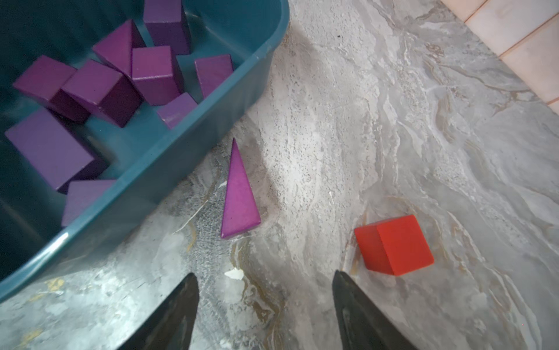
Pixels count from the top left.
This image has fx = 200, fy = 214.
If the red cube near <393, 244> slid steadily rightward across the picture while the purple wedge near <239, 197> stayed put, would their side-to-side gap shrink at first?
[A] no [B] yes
A
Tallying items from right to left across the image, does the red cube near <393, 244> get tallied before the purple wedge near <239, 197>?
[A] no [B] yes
B
